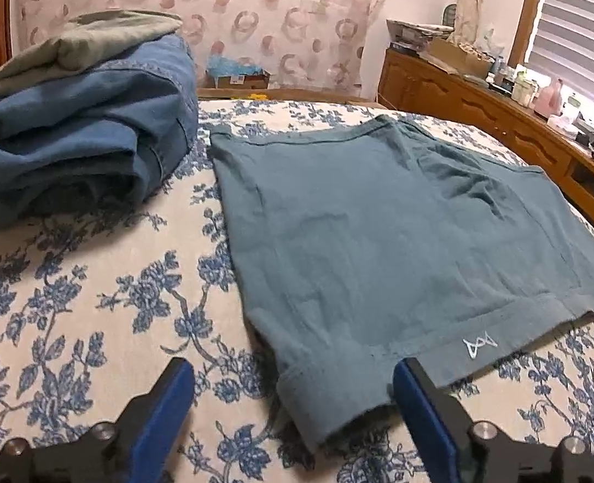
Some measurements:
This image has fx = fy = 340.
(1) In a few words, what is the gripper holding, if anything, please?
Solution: Nothing at the moment
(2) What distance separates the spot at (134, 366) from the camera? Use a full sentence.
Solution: From where the picture was taken, the spot at (134, 366) is about 128 mm away.
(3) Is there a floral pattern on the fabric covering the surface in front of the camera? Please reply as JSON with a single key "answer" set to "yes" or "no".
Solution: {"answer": "yes"}
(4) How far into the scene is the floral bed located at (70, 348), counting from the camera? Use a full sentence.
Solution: By my estimate, the floral bed located at (70, 348) is 127 mm from the camera.
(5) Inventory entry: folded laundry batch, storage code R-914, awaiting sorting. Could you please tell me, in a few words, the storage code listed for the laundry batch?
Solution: R-914
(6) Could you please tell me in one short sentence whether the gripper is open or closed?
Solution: The gripper is open.
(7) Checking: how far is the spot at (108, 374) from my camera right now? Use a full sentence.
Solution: From where the picture was taken, the spot at (108, 374) is about 122 mm away.
